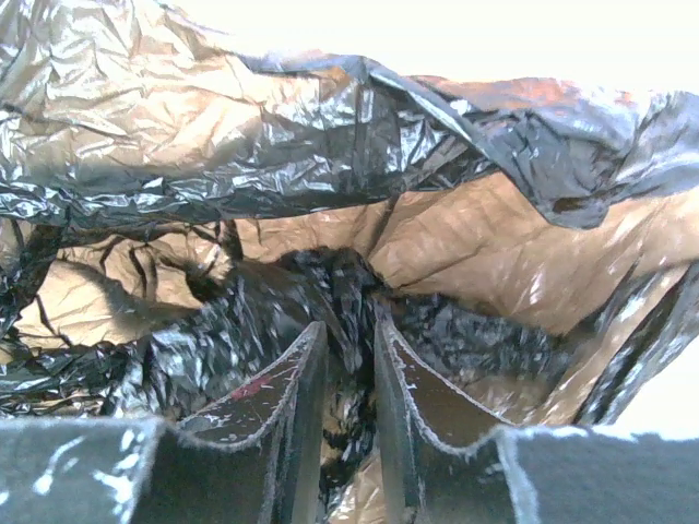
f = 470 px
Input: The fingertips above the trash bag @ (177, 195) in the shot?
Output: No.
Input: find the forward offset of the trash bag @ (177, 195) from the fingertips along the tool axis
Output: 8 mm in the pointing direction.
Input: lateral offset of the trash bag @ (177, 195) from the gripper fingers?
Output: Roughly 42 mm to the left for the trash bag @ (177, 195).
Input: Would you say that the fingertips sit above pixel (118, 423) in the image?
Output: Yes.
